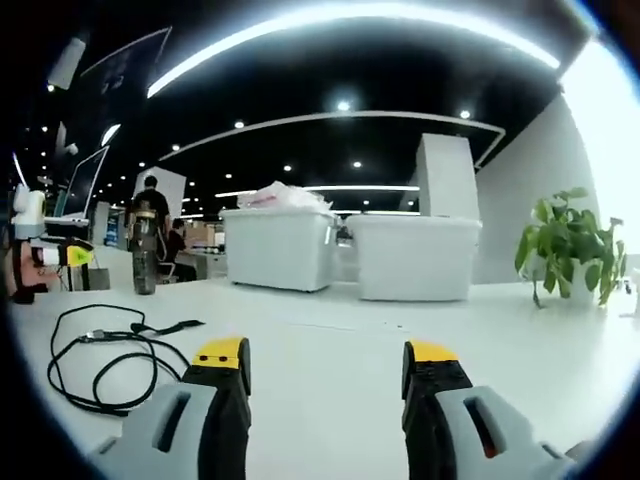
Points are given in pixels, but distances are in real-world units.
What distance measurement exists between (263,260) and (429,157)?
2.691 meters

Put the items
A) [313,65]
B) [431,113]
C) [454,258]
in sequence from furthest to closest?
[431,113], [313,65], [454,258]

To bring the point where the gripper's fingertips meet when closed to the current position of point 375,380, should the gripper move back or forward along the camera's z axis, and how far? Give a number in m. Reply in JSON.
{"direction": "forward", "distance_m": 0.062}

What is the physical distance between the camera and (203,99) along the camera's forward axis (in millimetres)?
2157

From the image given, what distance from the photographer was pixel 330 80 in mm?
2078

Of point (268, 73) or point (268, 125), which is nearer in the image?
point (268, 73)

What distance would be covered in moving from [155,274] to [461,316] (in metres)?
0.779

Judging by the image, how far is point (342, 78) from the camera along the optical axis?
2.030 meters

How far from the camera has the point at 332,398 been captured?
6.24 inches

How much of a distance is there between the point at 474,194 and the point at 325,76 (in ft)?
8.043

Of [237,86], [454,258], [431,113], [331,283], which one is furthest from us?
[431,113]

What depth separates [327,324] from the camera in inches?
15.00

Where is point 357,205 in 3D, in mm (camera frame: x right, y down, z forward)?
(648, -852, 5077)

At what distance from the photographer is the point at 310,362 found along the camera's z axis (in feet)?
0.754

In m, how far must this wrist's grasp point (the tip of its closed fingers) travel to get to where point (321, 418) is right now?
0.094

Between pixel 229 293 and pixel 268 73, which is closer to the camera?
pixel 229 293

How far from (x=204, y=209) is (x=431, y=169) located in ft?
18.138

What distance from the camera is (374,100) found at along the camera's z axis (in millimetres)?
2366

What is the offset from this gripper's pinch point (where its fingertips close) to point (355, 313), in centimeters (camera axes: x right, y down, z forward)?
(4.5, 11.2, 33.5)

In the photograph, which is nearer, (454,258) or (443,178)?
(454,258)

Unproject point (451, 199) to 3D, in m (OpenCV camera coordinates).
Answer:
(1.571, -0.535, 2.404)

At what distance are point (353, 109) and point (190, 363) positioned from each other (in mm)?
3191

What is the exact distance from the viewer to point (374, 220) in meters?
0.554

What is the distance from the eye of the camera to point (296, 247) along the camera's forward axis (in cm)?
66.2

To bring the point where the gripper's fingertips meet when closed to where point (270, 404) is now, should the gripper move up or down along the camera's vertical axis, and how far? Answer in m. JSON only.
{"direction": "down", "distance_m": 0.090}

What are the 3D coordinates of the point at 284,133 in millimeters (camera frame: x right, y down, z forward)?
(-813, -1878, 3314)

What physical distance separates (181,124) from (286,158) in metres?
2.312
